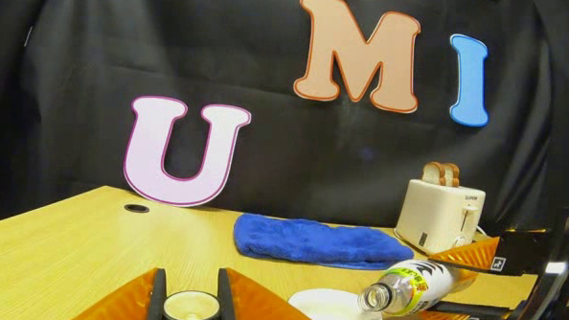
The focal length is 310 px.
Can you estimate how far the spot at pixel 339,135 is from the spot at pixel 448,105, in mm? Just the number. 385
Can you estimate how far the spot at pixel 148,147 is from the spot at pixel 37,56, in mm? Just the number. 449
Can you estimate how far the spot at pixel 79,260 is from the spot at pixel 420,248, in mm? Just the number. 666
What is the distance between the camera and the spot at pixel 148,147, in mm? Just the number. 759
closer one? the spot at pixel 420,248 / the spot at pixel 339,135 spot at pixel 420,248
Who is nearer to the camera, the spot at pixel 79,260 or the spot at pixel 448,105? spot at pixel 79,260
